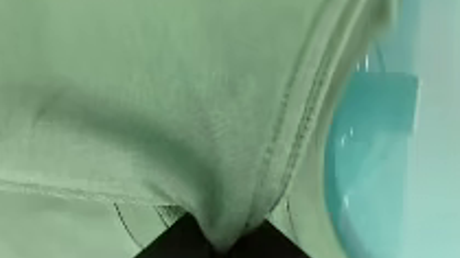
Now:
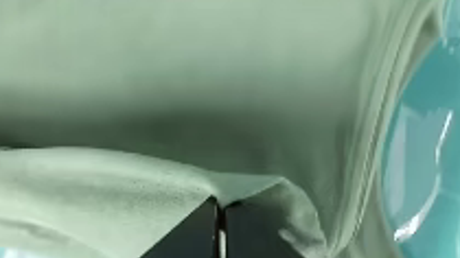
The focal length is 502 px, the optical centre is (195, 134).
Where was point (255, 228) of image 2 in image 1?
on the gripper
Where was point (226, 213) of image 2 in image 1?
on the gripper
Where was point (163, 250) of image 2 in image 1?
on the gripper
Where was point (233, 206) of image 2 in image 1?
on the gripper
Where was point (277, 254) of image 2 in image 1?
on the gripper
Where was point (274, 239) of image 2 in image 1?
on the gripper
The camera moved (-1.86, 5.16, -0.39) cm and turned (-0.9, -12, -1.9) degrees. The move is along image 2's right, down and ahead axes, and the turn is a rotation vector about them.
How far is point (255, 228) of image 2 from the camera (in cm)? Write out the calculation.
Same point in image 1: it moves with the camera, so can't triangulate
Estimated depth ≈ 13.5 cm
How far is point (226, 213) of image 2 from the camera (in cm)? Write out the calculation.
Same point in image 1: it moves with the camera, so can't triangulate
Estimated depth ≈ 14.8 cm
